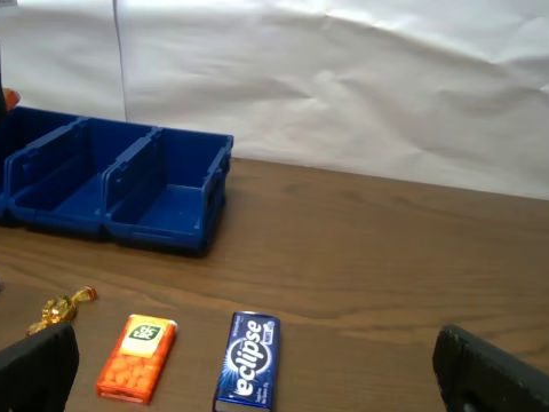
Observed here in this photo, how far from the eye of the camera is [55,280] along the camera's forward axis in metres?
0.332

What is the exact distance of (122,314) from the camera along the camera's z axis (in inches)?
12.20

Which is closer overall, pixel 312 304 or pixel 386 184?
pixel 312 304

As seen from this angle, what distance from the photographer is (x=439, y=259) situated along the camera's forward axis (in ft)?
1.448

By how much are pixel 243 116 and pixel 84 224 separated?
1.013ft

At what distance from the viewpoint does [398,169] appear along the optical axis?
24.16 inches

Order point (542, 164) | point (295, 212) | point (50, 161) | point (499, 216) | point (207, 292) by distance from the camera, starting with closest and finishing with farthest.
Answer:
point (207, 292), point (50, 161), point (295, 212), point (499, 216), point (542, 164)

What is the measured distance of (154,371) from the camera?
255 millimetres

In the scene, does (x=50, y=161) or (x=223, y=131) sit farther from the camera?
(x=223, y=131)

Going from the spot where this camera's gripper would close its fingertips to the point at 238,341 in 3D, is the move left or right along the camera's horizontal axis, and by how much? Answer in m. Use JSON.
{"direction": "left", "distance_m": 0.023}

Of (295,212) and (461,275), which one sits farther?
(295,212)

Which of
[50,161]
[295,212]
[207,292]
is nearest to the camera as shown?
[207,292]

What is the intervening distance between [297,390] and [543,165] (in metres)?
0.548

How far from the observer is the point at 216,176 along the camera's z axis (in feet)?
1.300

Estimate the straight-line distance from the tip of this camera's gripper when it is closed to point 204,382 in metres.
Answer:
0.198

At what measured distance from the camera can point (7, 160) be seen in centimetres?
35.5

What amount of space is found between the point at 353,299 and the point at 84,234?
28.0 cm

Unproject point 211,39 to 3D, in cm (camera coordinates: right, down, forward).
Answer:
(-9.1, -23.8, 53.3)

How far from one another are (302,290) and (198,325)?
0.355 ft

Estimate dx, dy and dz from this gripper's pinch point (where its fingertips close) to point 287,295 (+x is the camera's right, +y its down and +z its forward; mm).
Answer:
(16, 54, 256)

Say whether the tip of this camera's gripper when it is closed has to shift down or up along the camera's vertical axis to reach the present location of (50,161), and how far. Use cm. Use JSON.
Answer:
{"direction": "up", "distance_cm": 8.1}

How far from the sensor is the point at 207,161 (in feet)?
1.620

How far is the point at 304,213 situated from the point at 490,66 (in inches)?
12.92

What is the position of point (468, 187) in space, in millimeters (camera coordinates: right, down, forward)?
(314, -31, 620)

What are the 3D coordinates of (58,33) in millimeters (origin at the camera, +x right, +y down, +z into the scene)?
(-324, -259, 548)

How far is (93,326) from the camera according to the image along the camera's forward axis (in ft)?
0.965

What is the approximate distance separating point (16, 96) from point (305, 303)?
1.277ft
